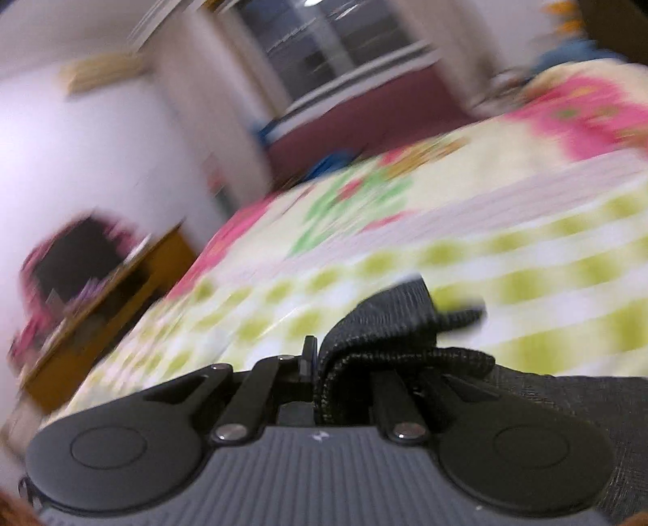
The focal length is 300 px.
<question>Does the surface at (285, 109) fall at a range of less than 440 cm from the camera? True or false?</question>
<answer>true</answer>
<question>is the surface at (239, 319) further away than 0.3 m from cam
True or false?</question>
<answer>true</answer>
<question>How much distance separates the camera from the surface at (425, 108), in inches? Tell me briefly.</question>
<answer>The surface at (425, 108) is at a depth of 67.0 in.</answer>
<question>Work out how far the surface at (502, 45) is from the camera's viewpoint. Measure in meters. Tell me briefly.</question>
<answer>Seen from the camera, the surface at (502, 45) lies at a depth of 1.342 m.</answer>
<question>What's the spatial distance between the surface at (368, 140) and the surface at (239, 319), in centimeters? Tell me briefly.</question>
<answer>The 3D distance between the surface at (368, 140) and the surface at (239, 319) comes to 179.4 cm.</answer>
